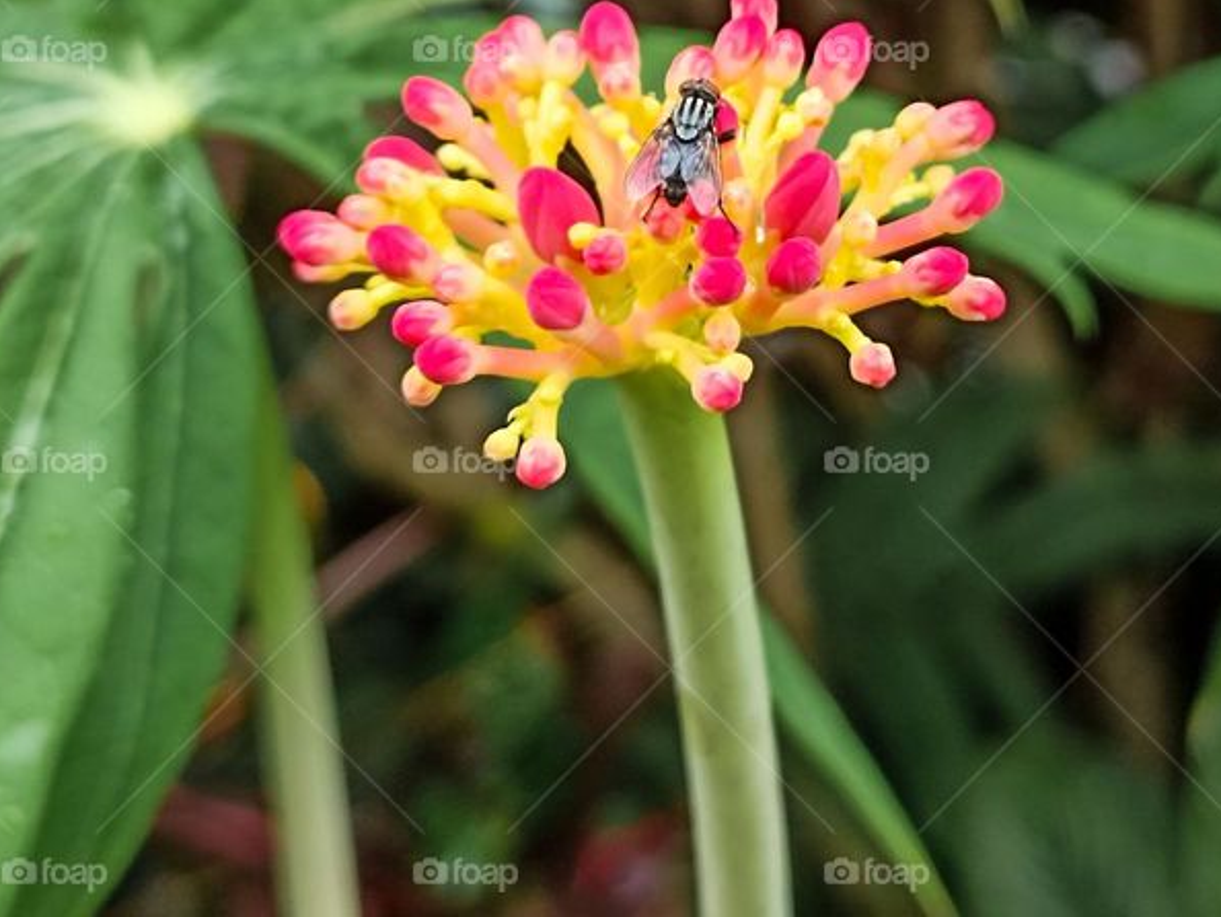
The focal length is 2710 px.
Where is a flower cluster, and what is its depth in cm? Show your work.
Location: (650, 258)
Edge pixels: (292, 258), (995, 177)
Span in the image = √((995 - 292)² + (258 - 177)²) = 708 px
Physical span ≈ 4.3 cm
Distance from the camera = focal length × physical span / span in the image = 2710 × 4.3 / 708 = 16.5 cm
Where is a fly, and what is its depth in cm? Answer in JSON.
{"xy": [681, 155], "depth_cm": 16.4}
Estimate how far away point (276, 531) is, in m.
0.20
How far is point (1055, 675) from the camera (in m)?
0.28
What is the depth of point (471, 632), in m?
0.27
